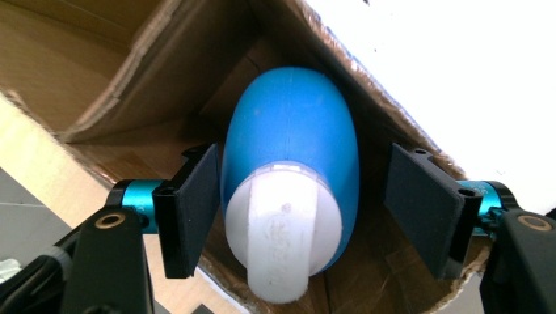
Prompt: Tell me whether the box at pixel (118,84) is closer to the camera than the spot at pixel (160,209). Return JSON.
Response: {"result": false}

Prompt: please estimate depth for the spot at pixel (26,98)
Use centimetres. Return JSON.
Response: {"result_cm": 11}

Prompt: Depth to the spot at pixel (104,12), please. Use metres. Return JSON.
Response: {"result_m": 0.21}

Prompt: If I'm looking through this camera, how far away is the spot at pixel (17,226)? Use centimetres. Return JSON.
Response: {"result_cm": 112}

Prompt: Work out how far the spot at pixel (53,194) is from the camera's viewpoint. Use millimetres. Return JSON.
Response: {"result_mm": 317}

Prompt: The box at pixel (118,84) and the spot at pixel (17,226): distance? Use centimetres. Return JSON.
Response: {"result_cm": 145}

